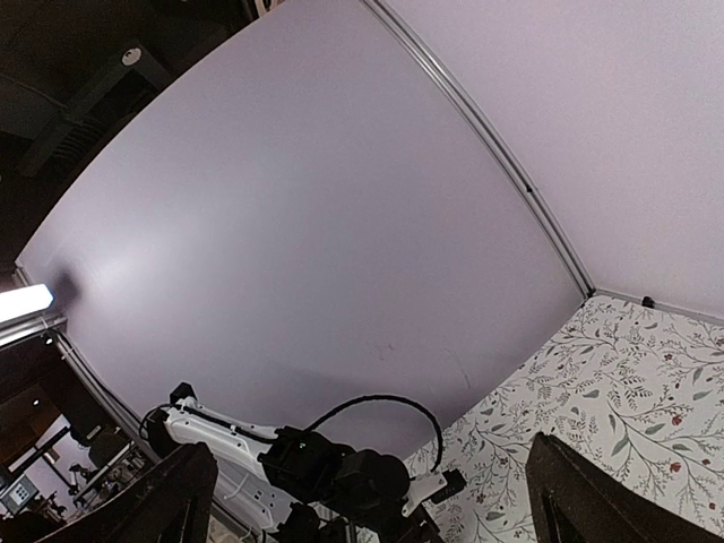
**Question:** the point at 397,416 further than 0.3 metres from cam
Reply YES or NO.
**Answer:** YES

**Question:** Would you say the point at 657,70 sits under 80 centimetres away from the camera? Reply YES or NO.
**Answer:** YES

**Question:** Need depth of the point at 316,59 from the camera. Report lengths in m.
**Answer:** Roughly 0.717 metres

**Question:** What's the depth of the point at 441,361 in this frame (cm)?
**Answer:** Roughly 80.4 centimetres

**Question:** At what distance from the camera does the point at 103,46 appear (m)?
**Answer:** Roughly 1.873 metres

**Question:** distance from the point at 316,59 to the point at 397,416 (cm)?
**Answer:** Roughly 78.4 centimetres

